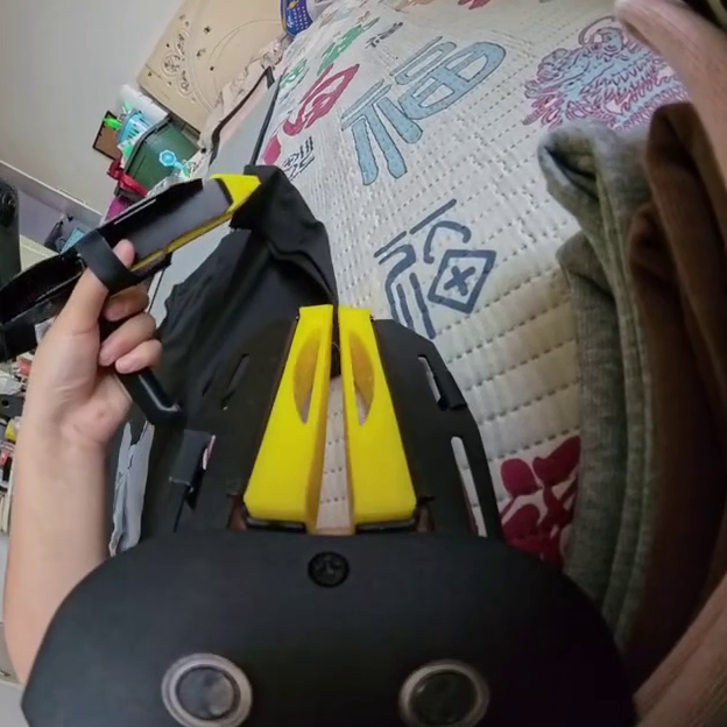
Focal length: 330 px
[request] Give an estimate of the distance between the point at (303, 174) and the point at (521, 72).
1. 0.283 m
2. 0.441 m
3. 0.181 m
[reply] 1. 0.283 m
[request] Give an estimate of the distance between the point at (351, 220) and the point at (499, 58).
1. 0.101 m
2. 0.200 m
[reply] 2. 0.200 m
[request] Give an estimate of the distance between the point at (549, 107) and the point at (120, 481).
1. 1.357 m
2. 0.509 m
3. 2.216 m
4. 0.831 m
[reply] 4. 0.831 m
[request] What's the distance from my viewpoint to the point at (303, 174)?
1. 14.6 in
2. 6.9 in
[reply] 1. 14.6 in
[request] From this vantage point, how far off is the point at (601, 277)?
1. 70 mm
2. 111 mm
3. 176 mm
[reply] 2. 111 mm
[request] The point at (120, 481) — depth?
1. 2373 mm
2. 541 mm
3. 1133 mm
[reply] 2. 541 mm
